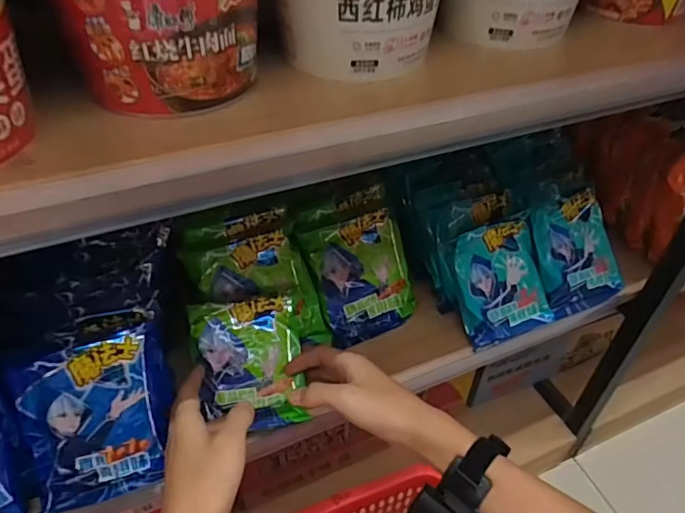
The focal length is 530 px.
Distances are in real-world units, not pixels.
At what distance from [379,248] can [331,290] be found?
78mm

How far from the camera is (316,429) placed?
536mm

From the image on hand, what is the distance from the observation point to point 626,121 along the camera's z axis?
725 millimetres

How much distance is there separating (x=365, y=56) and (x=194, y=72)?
0.124 m

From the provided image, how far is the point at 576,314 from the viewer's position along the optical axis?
66.3cm

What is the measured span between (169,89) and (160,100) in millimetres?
11

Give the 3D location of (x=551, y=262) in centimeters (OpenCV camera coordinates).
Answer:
(26.1, 0.7, 65.2)

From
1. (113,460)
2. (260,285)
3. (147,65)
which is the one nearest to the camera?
(147,65)

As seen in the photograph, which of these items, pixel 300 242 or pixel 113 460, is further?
pixel 300 242

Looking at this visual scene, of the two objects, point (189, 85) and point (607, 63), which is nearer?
point (189, 85)

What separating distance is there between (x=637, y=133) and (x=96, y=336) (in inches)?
27.75

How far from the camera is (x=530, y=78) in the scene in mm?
474

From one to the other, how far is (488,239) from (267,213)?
26.3 cm

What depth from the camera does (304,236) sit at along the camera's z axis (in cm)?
60.7

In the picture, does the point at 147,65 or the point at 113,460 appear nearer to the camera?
the point at 147,65

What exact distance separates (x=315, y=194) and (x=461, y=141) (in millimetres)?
245

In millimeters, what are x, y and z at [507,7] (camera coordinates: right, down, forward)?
(134, -201, 432)

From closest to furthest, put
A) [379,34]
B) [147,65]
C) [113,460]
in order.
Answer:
[147,65] < [379,34] < [113,460]

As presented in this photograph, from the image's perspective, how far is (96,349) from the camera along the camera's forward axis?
0.477 m

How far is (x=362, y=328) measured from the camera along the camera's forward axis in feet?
2.071

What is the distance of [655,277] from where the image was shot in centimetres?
65.8

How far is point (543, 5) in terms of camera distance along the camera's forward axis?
1.412 feet

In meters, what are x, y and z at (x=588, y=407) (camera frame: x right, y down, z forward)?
(0.403, 0.247, 0.845)
